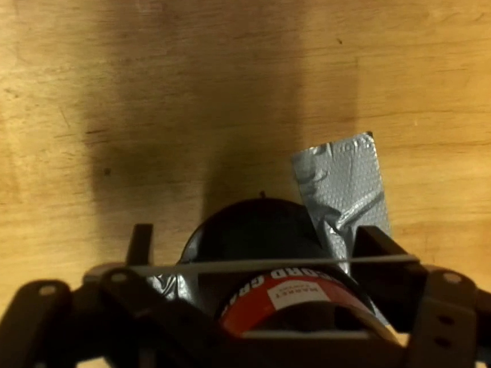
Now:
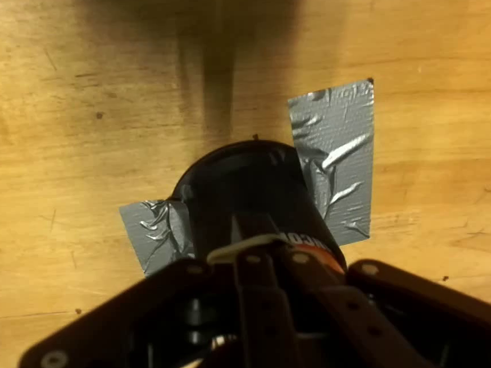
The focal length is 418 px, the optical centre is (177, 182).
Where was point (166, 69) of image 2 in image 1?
[171, 125]
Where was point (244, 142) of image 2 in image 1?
[251, 199]
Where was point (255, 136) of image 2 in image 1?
[262, 193]
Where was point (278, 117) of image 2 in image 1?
[283, 172]
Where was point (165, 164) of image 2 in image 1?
[171, 224]
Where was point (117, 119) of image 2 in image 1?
[124, 176]
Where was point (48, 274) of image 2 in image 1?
hidden
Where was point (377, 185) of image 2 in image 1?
hidden
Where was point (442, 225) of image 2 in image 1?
hidden
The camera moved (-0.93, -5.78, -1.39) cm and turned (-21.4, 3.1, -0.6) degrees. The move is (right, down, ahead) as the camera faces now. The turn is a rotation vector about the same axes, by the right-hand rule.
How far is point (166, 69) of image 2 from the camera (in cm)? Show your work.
Match in image 1: (171, 125)
Lens distortion: small
With the camera's turn undone = (171, 125) rotated by (21.4, -3.1, 0.6) degrees = (147, -52)
Parallax in y = -52 - 69 = -121 px
Pixels from centre = -52 - 182 = -234 px
Depth = (focal length * move down - pixels from centre * move ahead) / parallax = (418 * (-5.78) - (-234) * (-1.39)) / (-121) = (-2416.04 - 325.26) / (-121) = -2741.3 / (-121) = 22.7 cm
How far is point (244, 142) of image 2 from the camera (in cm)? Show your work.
Match in image 1: (251, 199)
Lens distortion: small
With the camera's turn undone = (251, 199) rotated by (21.4, -3.1, 0.6) degrees = (232, 39)
Parallax in y = 39 - 142 = -103 px
Pixels from centre = 39 - 182 = -143 px
Depth = (focal length * move down - pixels from centre * move ahead) / parallax = (418 * (-5.78) - (-143) * (-1.39)) / (-103) = (-2416.04 - 198.77) / (-103) = -2614.81 / (-103) = 25.4 cm
